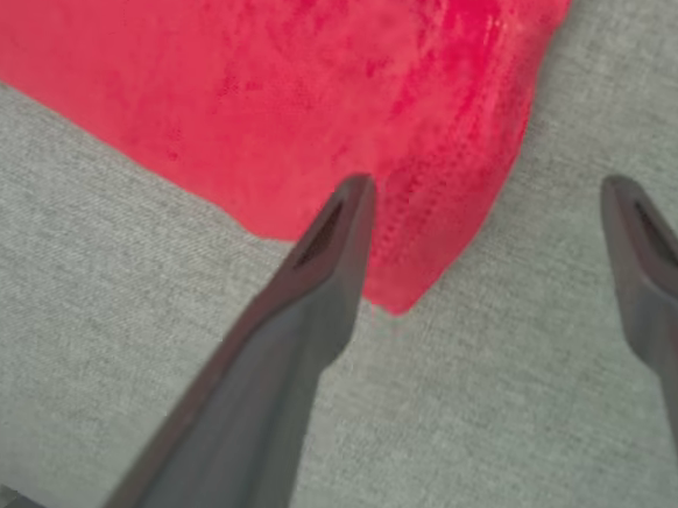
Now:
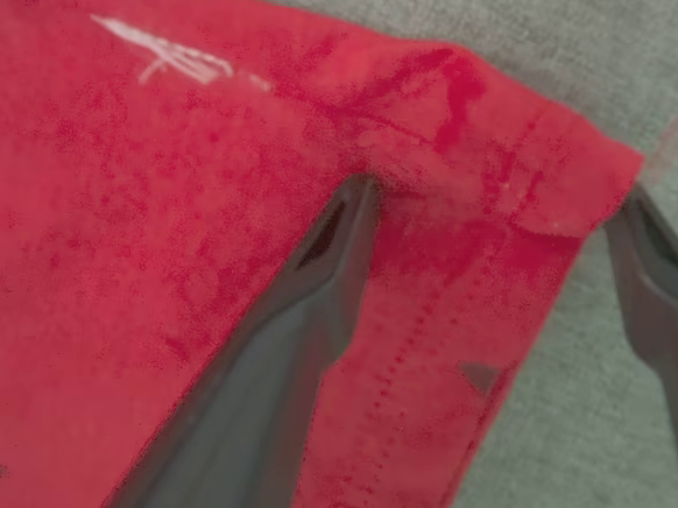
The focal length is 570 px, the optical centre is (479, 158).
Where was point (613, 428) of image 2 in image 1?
out of view
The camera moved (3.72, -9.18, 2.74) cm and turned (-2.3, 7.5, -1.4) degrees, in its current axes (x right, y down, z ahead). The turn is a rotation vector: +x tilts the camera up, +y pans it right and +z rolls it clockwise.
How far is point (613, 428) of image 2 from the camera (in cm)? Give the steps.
In image 1: out of view, so can't triangulate
Depth by eye ~ 11.0 cm
